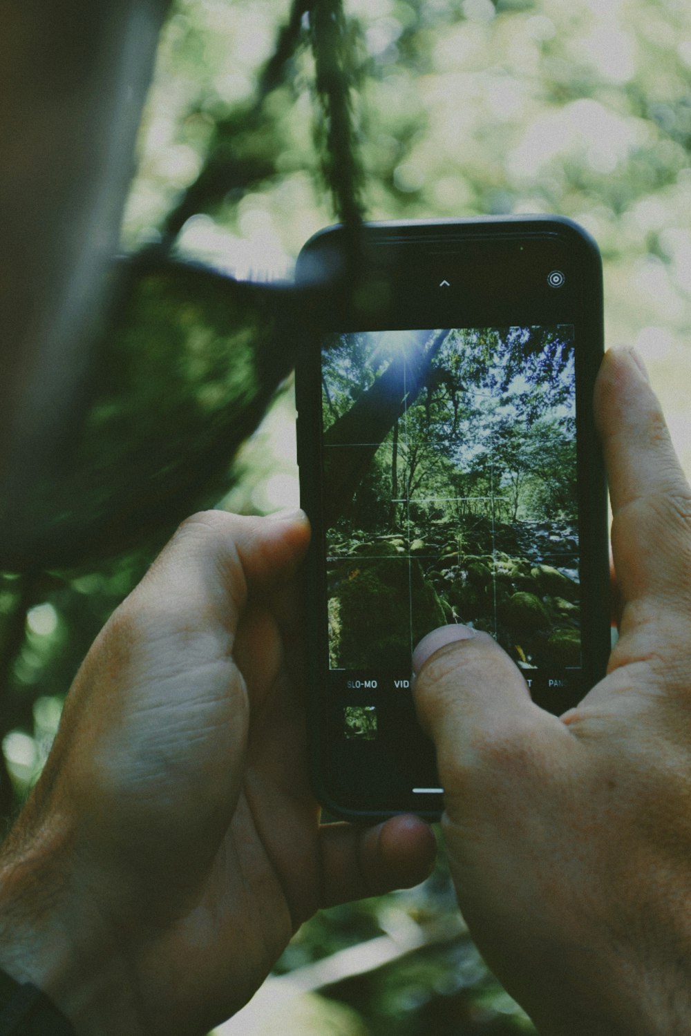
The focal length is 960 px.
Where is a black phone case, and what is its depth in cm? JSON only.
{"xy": [358, 311], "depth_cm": 24.2}
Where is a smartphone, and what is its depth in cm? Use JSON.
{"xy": [446, 482], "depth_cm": 23.9}
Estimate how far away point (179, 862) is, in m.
0.220
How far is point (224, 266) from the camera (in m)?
0.262
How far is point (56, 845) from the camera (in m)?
0.217
